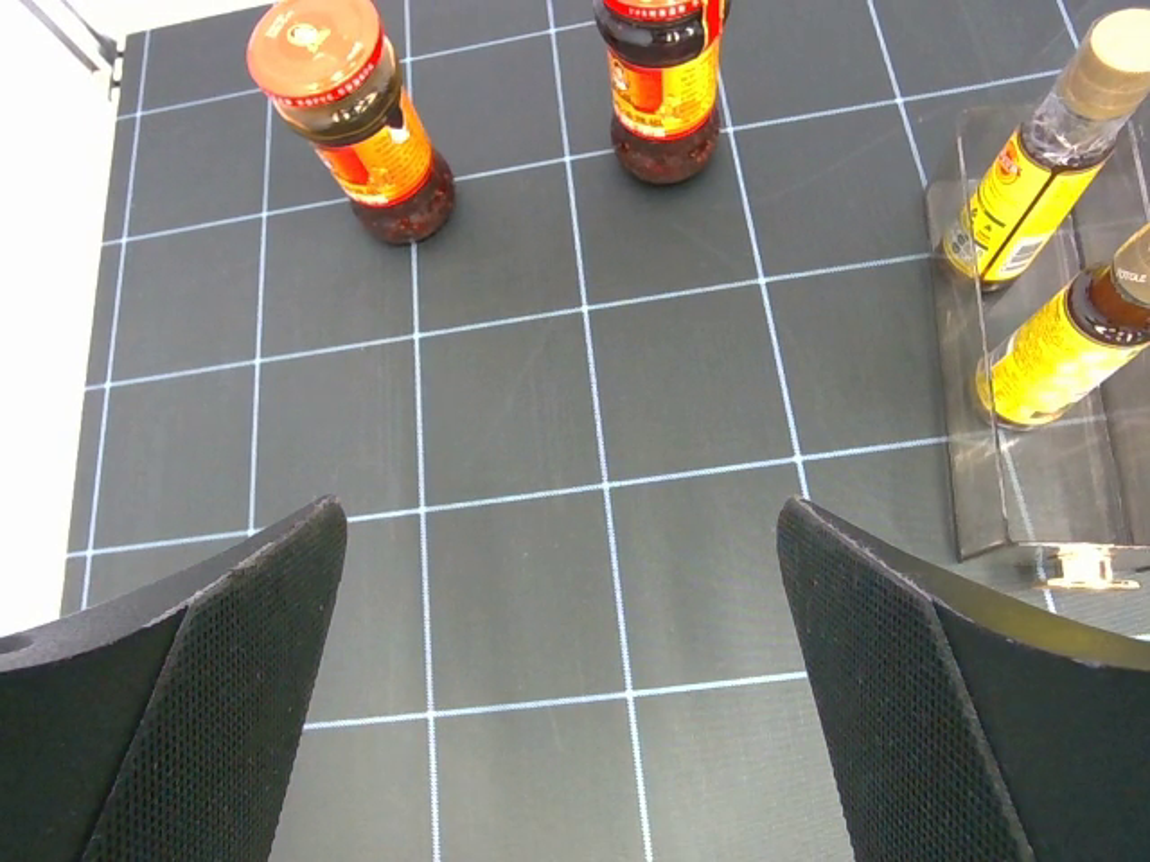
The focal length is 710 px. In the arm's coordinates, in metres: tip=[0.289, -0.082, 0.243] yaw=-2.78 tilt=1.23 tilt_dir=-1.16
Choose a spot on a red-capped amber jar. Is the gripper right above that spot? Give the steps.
Red-capped amber jar: at (320, 54)
Going straight down, the gripper lands at: (627, 619)
Error right in the picture ≈ -0.126 m
Error up in the picture ≈ 0.243 m
Picture right, in the arm's axes = (cos(yaw), sin(yaw)) = (cos(-2.78), sin(-2.78)) = (-0.935, -0.354)
Picture up, in the arm's axes = (-sin(yaw), cos(yaw)) = (0.354, -0.935)
Move = error right × picture right + error up × picture up = -0.126 × (-0.935, -0.354) + 0.243 × (0.354, -0.935) = (0.204, -0.183) m
Target = tip + move = (0.289, -0.082) + (0.204, -0.183) = (0.493, -0.265) m
Distance to move = √(0.204² + (-0.183)²) = 0.274 m
Lined up (within 0.02 m)? 0.274 ≥ 0.02, so no
